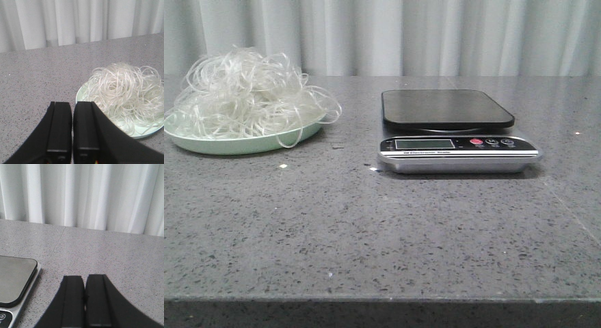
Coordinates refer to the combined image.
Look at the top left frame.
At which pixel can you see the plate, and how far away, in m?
(149, 131), 0.297 m

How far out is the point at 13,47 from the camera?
2.194 ft

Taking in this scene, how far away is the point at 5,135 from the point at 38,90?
138mm

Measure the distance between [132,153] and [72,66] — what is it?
0.461 meters

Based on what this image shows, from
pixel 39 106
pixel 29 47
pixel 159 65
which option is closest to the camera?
pixel 39 106

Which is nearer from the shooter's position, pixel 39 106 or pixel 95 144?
pixel 95 144

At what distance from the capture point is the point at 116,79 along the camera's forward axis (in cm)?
30.9

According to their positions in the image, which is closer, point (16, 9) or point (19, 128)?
point (19, 128)

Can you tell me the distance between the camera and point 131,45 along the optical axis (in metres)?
0.621

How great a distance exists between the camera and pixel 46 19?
62.6 centimetres

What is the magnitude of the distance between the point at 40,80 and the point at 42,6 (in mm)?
300

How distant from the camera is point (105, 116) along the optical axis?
0.096 m

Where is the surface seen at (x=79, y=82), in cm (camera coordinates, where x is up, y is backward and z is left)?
(-0.1, -44.6, 0.7)

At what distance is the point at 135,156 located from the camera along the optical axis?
0.064 meters

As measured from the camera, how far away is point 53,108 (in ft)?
0.342

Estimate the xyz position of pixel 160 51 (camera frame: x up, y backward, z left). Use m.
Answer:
(0.102, -0.569, -0.259)

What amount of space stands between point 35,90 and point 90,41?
356 millimetres

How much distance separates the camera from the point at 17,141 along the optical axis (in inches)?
11.93
